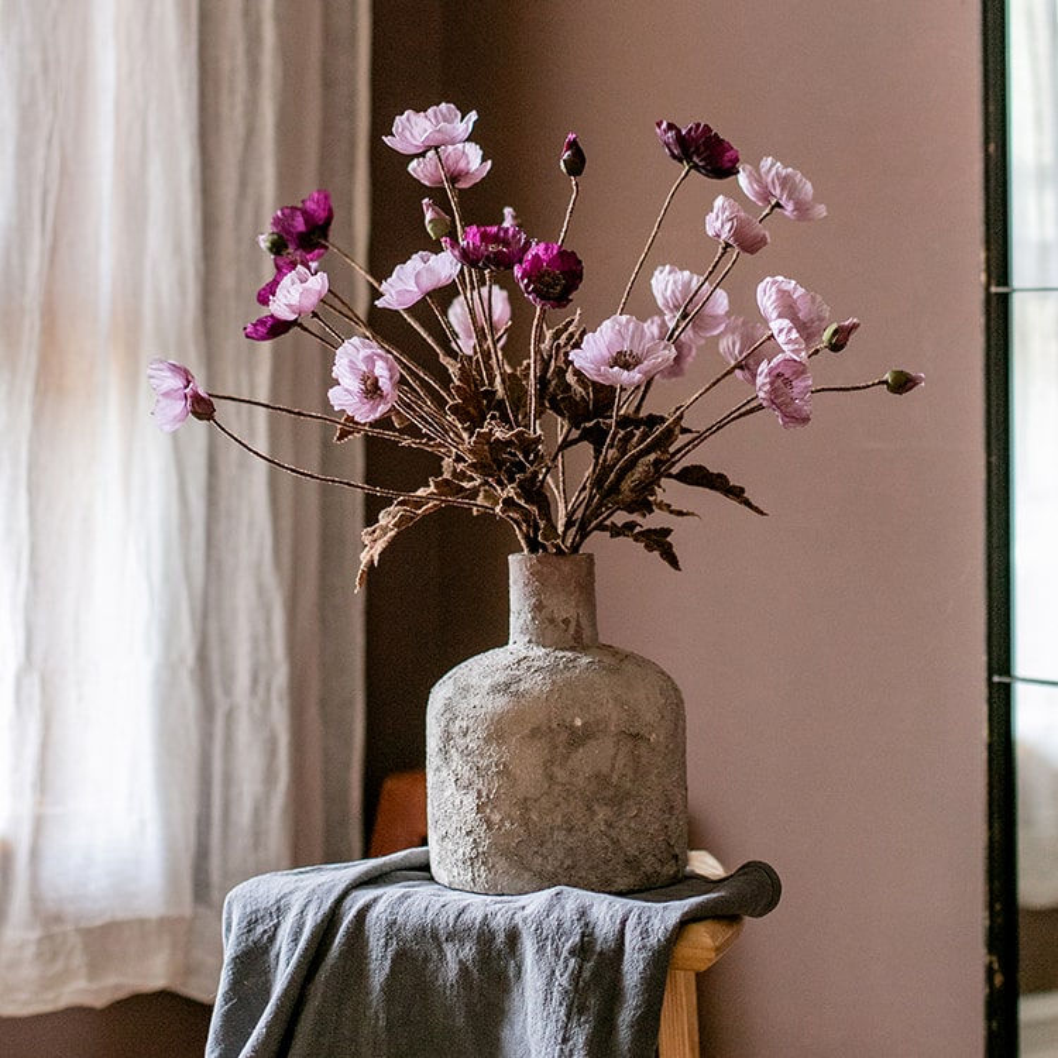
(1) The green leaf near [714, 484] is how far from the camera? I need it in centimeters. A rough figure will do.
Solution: roughly 177 cm
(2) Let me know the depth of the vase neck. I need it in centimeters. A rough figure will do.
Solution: roughly 178 cm
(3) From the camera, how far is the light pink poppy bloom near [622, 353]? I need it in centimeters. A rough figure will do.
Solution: roughly 168 cm
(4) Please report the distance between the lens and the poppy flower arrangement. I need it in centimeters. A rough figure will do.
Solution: roughly 180 cm
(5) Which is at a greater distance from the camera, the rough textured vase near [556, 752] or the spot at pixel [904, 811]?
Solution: the spot at pixel [904, 811]
